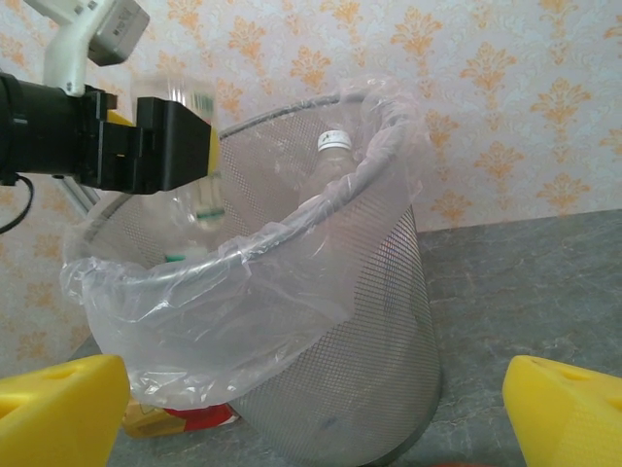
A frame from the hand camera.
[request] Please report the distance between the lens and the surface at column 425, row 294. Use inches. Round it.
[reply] ~13 in
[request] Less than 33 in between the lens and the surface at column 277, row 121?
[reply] yes
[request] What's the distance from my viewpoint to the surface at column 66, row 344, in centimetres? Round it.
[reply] ~75 cm
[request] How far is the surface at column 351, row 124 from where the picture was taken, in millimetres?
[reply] ~340 mm
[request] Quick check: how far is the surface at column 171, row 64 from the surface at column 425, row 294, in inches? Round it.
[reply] ~20 in
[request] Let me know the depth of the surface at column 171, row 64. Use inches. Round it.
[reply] ~22 in
